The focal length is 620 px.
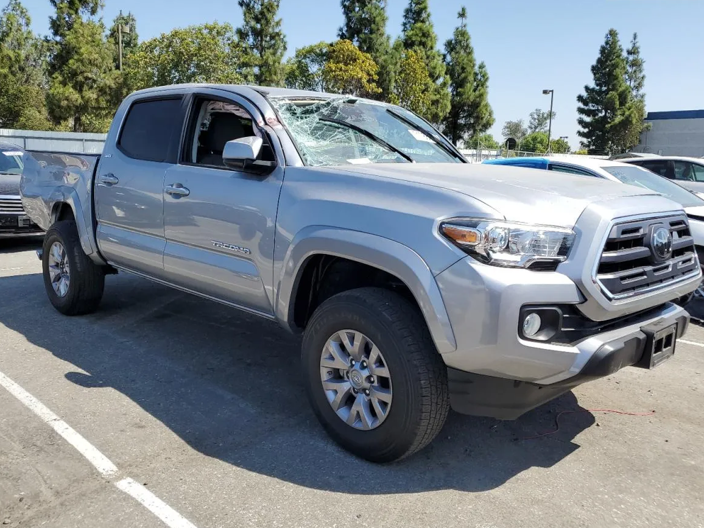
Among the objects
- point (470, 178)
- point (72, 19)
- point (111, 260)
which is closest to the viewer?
point (470, 178)

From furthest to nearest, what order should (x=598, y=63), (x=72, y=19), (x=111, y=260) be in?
1. (x=598, y=63)
2. (x=72, y=19)
3. (x=111, y=260)

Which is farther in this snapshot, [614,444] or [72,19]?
[72,19]

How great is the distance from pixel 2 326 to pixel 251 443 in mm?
3209

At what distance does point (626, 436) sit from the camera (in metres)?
3.54

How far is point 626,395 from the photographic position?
13.6 ft

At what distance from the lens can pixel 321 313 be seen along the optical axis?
10.7 ft

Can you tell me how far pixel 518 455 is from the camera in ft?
10.9

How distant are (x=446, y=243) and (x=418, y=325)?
432mm

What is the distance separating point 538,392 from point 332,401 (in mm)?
1055

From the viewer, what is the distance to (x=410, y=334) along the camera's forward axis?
9.46 feet

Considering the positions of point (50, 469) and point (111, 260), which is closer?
point (50, 469)

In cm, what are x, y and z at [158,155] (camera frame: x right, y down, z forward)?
(-142, -80, 457)

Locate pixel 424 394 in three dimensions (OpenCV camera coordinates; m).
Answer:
(0.34, 0.60, 2.86)

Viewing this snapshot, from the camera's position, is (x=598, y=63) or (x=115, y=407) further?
(x=598, y=63)

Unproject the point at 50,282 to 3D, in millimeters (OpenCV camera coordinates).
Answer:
(-2793, 169, 5780)

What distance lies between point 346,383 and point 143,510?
3.62ft

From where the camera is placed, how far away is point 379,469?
10.2ft

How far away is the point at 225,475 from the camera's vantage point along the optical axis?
9.94 ft

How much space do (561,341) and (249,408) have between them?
6.48ft

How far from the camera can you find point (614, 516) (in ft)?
9.03

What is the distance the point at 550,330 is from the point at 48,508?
2.32 meters

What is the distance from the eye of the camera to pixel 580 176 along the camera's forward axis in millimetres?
3840
